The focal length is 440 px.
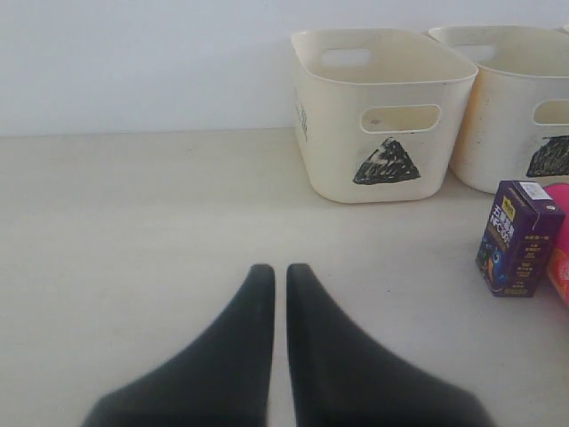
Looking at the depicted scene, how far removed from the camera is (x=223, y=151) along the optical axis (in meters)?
0.627

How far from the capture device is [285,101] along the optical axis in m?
0.680

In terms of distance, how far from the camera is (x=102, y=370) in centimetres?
32.1

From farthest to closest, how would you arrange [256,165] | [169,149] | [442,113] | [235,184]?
[169,149]
[256,165]
[235,184]
[442,113]

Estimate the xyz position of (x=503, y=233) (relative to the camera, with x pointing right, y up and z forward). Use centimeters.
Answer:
(17.5, -3.1, 35.0)

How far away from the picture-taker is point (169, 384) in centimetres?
6.0

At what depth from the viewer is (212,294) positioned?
384 millimetres

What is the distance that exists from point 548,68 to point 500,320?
1.387 ft

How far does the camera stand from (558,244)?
34.0 cm

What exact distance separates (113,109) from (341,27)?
0.359m

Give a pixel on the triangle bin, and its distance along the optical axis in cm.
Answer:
[382,116], 49.8 cm

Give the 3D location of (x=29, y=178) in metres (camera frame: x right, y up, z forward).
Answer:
(-0.323, 0.020, 0.566)

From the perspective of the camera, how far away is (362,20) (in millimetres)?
628

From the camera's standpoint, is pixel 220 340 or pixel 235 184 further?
pixel 235 184

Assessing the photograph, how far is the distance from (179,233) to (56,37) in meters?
0.351

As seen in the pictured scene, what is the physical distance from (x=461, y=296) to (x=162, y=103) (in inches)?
19.45

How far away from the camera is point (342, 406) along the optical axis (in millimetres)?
53

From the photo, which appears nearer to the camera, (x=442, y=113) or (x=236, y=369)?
(x=236, y=369)
